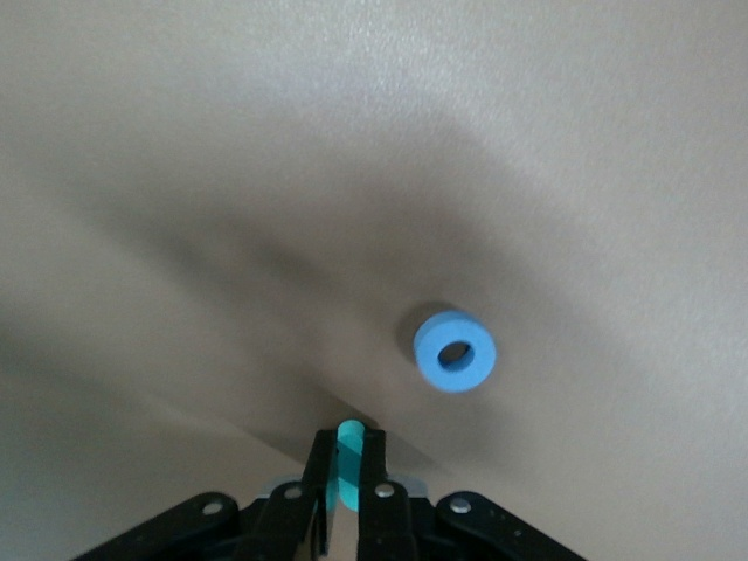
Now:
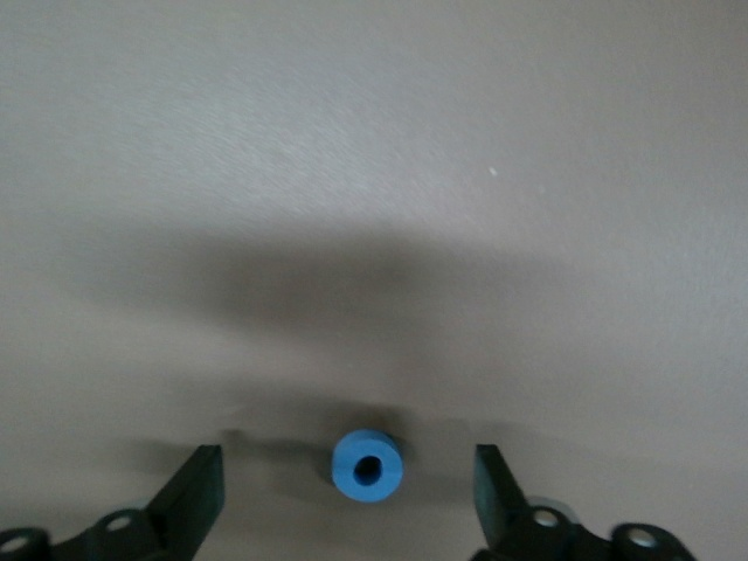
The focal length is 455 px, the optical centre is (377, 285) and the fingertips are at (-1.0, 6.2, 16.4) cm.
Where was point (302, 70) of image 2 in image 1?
out of view
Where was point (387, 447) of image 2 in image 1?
[478, 329]
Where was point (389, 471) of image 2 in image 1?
[481, 357]
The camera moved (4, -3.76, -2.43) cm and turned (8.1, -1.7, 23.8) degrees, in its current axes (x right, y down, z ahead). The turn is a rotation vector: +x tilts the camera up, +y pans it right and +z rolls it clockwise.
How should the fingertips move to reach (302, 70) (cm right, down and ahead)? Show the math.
Same point in image 1: out of view, so can't triangulate
Estimated depth ≈ 14.5 cm
Right of the camera = (x - centre x) * depth / focal length = (302 - 377) * 14.5 / 455 = -2.4 cm
Down from the camera = (y - centre y) * depth / focal length = (70 - 285) * 14.5 / 455 = -6.9 cm
Offset = (right, down, depth) - fingertips = (-2.4, -6.9, 14.5) - (-1.0, 6.2, 16.4) = (-1.4, -13.1, -1.9) cm
Between the fingers? no
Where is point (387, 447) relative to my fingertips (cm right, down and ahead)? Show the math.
Same point in image 1: (478, 329)
Lens distortion: small
Corrected for the turn = (478, 329) rotated by (-8.1, 1.7, -23.8) degrees = (517, 345)
Shift in x = 517 - 387 = 130 px
Pixels from centre = 517 - 377 = 140 px
Depth = (focal length * move right - pixels from centre * move ahead) / shift = (455 * 4 - 140 * (-2.43)) / 130 = (1820 - (-340.2)) / 130 = 2160.2 / 130 = 16.6 cm
Right of the camera = (x - centre x) * depth / focal length = (387 - 377) * 16.6 / 455 = 0.4 cm
Down from the camera = (y - centre y) * depth / focal length = (447 - 285) * 16.6 / 455 = 5.9 cm
Offset = (right, down, depth) - fingertips = (0.4, 5.9, 16.6) - (-1.0, 6.2, 16.4) = (1.4, -0.3, 0.2) cm
Between the fingers? yes
